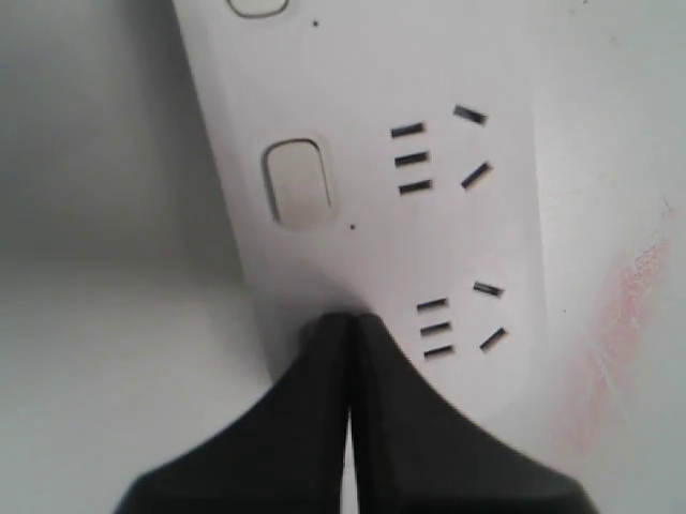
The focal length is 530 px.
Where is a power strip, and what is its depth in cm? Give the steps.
Pixel: (370, 125)
Endpoints: (232, 217), (536, 195)
Span in pixels = sqrt((536 - 232)^2 + (217 - 195)^2) = 305 px
Actual span ≈ 6.7 cm
Distance = focal length * actual span / span in pixels = 530 * 6.7 / 305 = 11.6 cm
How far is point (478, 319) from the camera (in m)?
0.126
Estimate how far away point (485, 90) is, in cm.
10.8
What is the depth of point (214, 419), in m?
0.137
